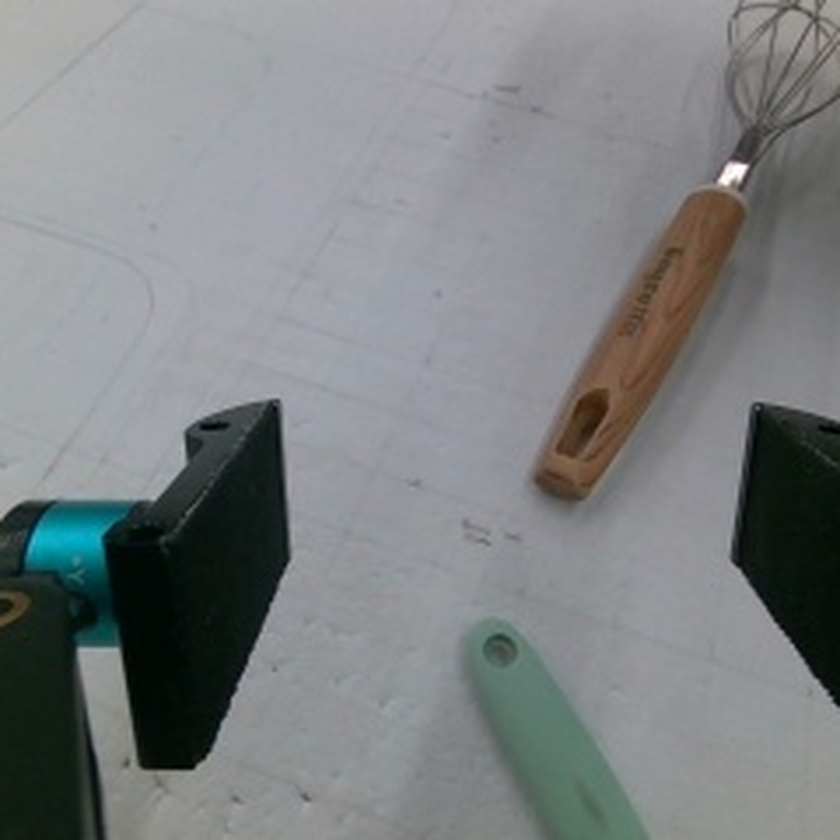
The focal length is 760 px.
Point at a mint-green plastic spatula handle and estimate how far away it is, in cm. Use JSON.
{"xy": [551, 750], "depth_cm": 16.6}
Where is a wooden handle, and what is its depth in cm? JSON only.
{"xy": [628, 362], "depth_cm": 21.3}
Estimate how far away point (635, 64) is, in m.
0.332
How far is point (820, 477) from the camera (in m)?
0.091
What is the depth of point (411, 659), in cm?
18.1
